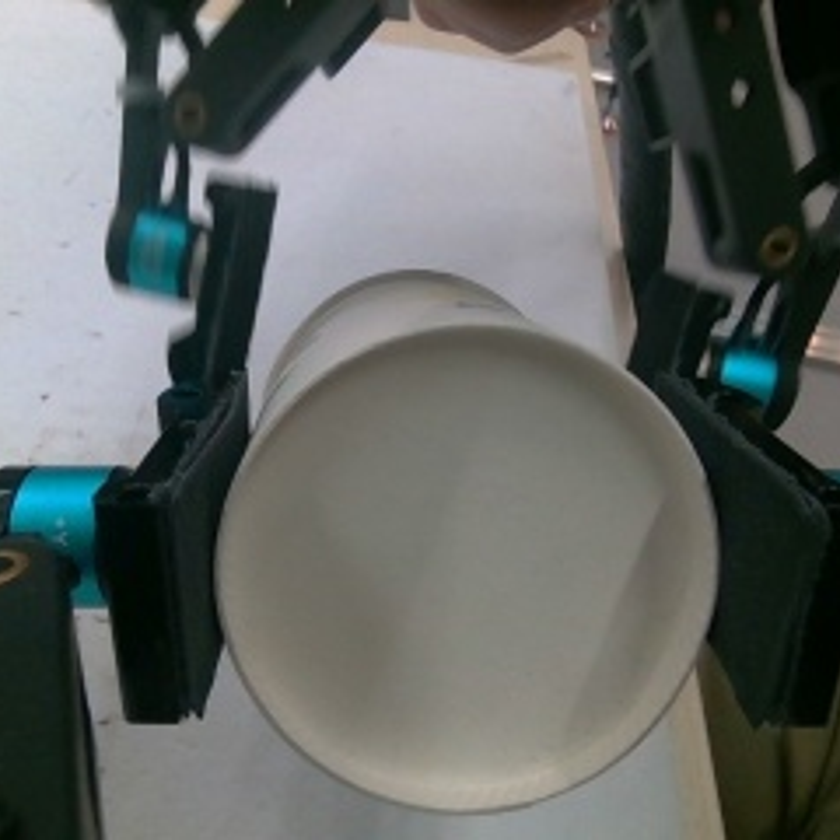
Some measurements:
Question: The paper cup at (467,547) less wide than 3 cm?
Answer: Nope.

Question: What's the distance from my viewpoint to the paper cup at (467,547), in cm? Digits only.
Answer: 8.2

